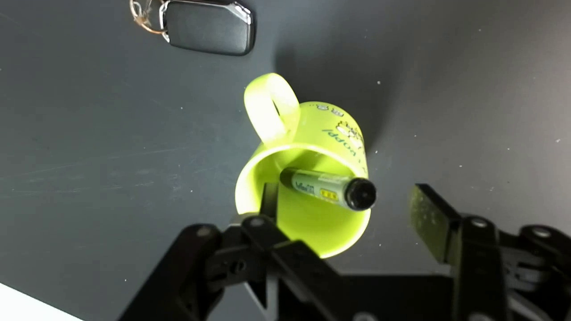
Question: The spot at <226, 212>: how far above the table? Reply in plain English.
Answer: Its height is 0.000 m.

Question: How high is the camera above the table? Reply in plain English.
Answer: It's 0.268 m up.

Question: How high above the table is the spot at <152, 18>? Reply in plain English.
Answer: It's 0.016 m up.

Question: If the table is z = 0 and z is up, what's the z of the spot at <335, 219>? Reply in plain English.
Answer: Its height is 0.074 m.

